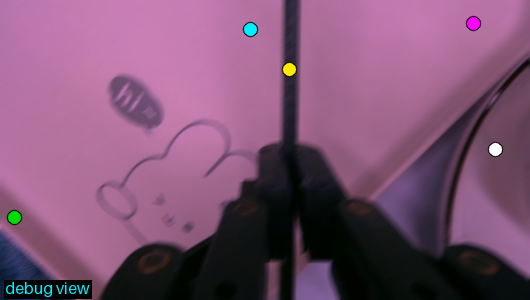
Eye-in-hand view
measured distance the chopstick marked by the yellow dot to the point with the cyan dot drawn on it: 0.056 meters
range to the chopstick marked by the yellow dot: 0.087 meters
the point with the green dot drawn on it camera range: 0.136 meters
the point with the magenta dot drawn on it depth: 0.125 meters
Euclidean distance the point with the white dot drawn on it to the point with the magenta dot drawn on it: 0.059 meters
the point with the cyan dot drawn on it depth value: 0.131 meters
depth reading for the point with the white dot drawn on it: 0.114 meters
